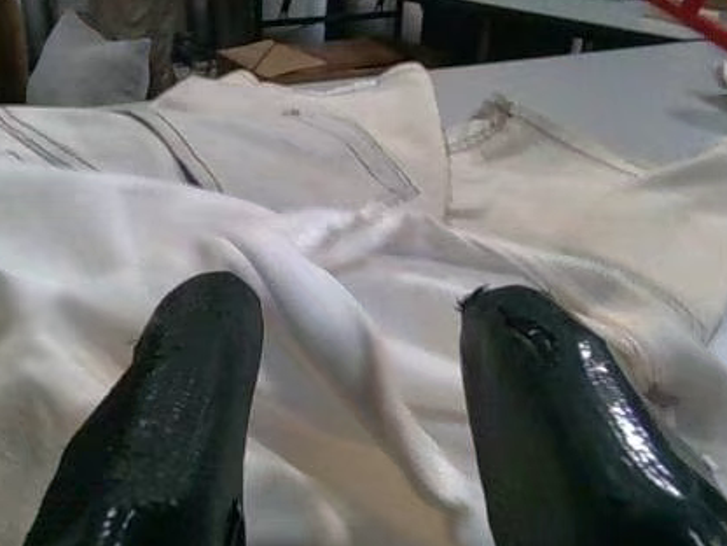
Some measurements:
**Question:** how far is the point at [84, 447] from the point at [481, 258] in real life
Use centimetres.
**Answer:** 21

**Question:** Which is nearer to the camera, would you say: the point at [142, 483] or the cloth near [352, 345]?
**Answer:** point at [142, 483]

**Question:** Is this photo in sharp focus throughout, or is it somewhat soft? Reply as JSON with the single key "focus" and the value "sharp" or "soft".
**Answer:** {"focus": "soft"}

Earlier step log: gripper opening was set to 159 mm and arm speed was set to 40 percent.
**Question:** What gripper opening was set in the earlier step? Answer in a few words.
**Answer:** 159 mm

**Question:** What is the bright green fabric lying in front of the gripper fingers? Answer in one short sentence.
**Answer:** The fabric in front of the fingers isn't bright green; it is white or cream cloth.

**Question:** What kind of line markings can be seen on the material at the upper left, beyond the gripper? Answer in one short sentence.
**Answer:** It has dark lines that look like stitching or seams.

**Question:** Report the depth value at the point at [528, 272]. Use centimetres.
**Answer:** 27

